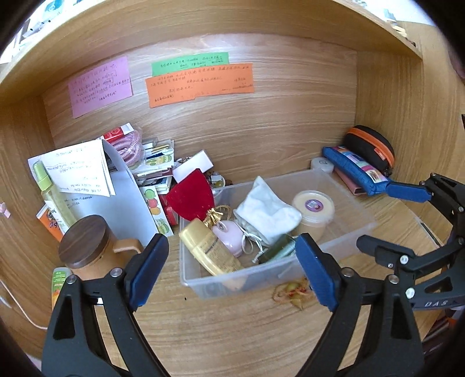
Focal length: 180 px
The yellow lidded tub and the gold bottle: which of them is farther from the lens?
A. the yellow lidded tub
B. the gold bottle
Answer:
A
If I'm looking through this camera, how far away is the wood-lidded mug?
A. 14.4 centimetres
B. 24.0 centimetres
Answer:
A
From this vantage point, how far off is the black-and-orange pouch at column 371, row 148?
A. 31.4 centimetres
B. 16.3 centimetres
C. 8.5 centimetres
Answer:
A
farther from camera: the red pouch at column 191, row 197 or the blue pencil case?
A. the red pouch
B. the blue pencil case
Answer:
B
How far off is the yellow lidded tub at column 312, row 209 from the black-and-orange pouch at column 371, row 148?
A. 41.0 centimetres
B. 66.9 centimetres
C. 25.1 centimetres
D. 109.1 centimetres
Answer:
C
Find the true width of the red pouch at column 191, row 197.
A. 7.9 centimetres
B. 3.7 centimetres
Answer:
A
